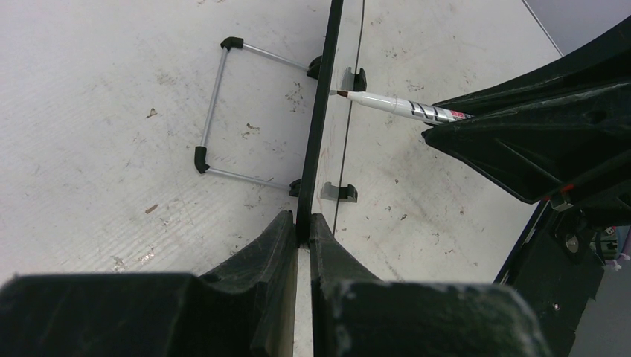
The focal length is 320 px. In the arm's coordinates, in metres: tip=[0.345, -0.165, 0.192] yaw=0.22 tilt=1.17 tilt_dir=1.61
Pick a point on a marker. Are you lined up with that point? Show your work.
Marker: pixel (434, 115)
Going straight down, the gripper lands at: (237, 242)
Offset right in the image ≈ 0.082 m
Offset up in the image ≈ 0.067 m
Image right, in the arm's axes = (cos(yaw), sin(yaw)) = (cos(0.22), sin(0.22)) = (0.976, 0.218)
Image up, in the arm's axes = (-sin(yaw), cos(yaw)) = (-0.218, 0.976)
Move = offset right · image right + offset up · image up = 0.082 · (0.976, 0.218) + 0.067 · (-0.218, 0.976) = (0.065, 0.083) m
New position = tip + move = (0.345, -0.165) + (0.065, 0.083) = (0.410, -0.082) m
Distance to move = √(0.065² + 0.083²) = 0.105 m
Lined up (within 0.02 m)? 0.105 ≥ 0.02, so no
